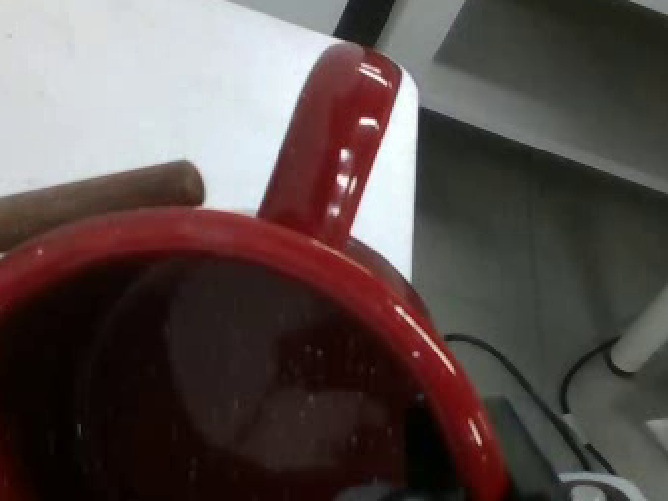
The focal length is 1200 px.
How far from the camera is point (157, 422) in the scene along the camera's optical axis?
0.239 metres

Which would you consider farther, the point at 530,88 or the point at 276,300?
the point at 530,88

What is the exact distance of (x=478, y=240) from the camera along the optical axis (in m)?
1.446

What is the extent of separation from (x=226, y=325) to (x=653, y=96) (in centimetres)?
121.9

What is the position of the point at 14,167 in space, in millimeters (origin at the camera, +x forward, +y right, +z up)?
(568, -152, 40)

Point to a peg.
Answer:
(18,222)

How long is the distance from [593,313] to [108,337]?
49.57 inches

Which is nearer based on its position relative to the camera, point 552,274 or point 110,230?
point 110,230

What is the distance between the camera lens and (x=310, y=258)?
0.165 metres

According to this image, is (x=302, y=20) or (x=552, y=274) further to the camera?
(x=552, y=274)

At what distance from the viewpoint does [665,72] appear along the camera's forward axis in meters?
1.415

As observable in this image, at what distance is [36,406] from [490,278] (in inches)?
47.81

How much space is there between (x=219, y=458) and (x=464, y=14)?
1151 mm

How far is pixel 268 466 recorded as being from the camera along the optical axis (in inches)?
9.45

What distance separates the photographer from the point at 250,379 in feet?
0.772

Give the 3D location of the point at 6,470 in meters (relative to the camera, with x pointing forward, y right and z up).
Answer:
(0.219, -0.061, -0.041)

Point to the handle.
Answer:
(330, 149)

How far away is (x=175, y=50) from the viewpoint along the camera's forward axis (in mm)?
659

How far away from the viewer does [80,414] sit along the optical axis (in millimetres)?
236
